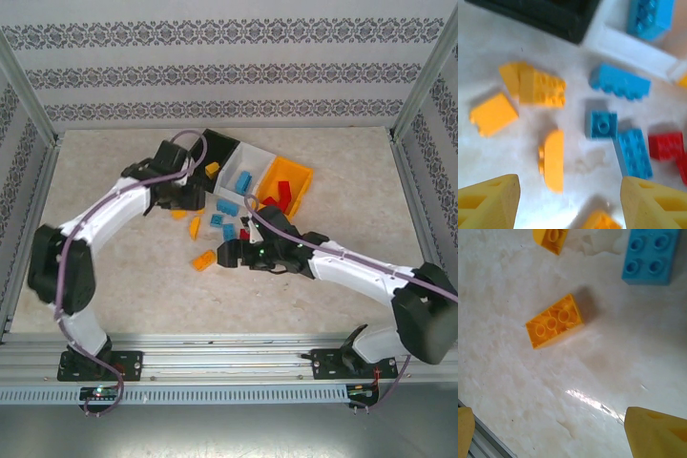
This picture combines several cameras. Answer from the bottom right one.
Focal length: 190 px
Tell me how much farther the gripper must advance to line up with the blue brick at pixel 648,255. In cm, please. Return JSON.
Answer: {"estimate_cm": 8.0}
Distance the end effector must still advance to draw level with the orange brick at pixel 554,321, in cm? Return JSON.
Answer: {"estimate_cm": 11.3}
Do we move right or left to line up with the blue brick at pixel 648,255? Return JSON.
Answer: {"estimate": "right"}
